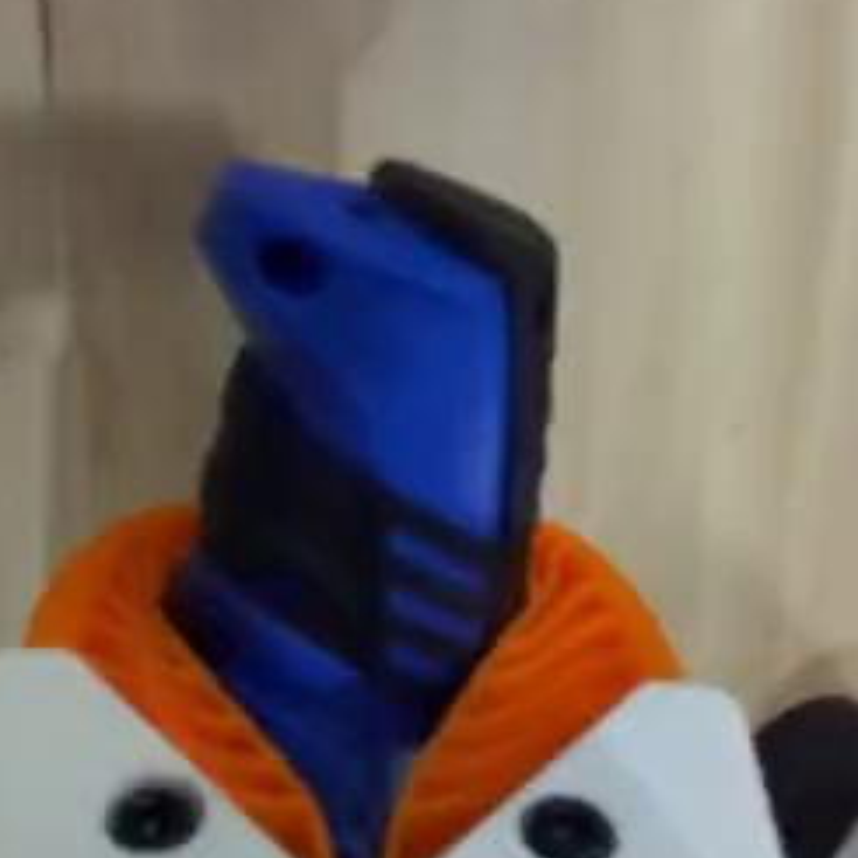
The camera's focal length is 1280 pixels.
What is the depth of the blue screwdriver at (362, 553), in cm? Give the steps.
True size ≈ 4.2 cm
Edge pixels: (194, 540), (525, 566)
Apparent size = √((525 − 194)² + (566 − 540)²) = 332 px
Distance = focal length × true size ÷ apparent size = 1280 × 4.2 ÷ 332 = 16.2 cm
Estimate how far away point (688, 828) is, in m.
0.131
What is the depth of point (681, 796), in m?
0.135
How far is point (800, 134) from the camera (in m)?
0.370
